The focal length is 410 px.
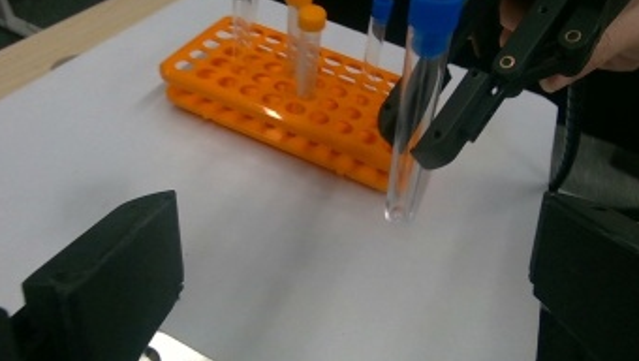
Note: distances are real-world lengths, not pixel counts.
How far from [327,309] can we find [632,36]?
0.228 metres

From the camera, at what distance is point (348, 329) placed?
0.279 metres

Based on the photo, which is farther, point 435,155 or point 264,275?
point 264,275

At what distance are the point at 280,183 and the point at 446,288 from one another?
160 mm

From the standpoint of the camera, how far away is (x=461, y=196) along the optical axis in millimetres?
377

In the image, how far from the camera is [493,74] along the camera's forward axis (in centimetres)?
15.0

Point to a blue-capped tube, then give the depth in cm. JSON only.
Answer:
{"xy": [376, 27], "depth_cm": 34.3}

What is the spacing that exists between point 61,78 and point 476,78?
1.349 feet

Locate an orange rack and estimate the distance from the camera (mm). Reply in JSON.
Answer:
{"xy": [269, 96], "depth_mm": 360}

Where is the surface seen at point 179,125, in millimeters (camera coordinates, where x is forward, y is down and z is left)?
(385, -53, 133)

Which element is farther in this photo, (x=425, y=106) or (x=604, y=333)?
(x=425, y=106)

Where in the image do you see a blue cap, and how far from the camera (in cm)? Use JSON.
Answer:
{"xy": [435, 14], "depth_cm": 12.4}

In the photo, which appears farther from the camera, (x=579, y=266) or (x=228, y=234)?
(x=228, y=234)

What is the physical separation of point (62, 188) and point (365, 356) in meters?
0.263

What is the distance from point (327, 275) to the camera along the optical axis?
0.304 metres

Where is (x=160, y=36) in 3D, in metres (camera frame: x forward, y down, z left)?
(0.476, -0.169, 0.186)

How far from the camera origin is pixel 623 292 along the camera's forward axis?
0.067m

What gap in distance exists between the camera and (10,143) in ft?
1.118

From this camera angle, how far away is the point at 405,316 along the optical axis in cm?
29.2

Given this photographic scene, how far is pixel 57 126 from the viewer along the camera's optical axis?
361 mm
